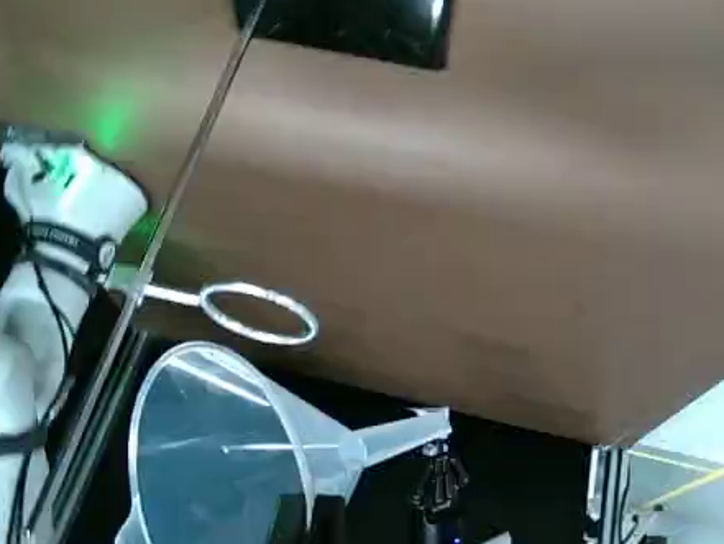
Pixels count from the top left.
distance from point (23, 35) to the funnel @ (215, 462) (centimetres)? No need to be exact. 71cm
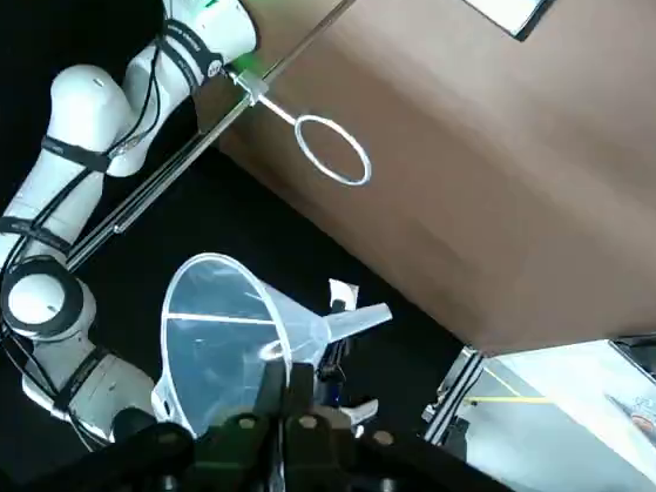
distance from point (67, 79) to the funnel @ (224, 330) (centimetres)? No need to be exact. 66cm
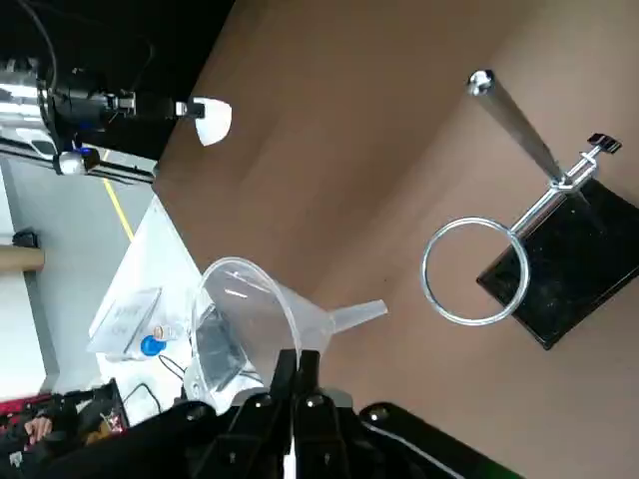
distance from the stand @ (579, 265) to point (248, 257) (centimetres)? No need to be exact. 68cm
